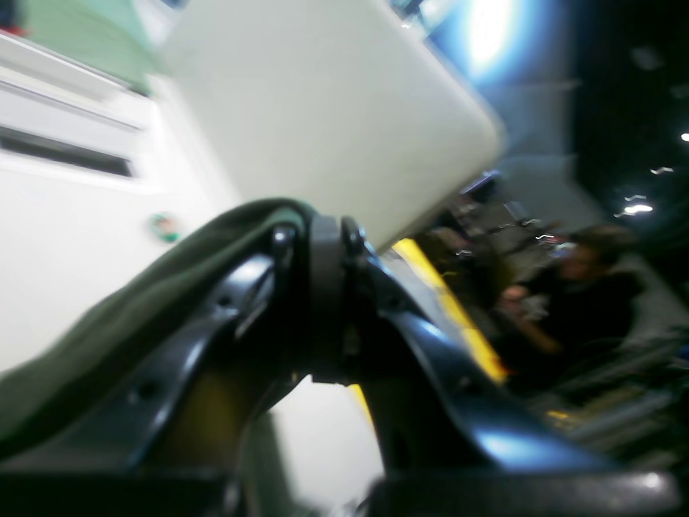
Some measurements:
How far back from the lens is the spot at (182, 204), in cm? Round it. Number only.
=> 68
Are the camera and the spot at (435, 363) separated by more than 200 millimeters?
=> no
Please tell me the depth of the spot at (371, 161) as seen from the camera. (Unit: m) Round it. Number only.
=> 0.70
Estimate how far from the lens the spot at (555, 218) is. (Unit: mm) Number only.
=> 4170
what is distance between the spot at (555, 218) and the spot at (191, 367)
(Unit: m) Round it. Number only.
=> 4.67
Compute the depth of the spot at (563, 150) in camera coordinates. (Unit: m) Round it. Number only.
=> 4.15
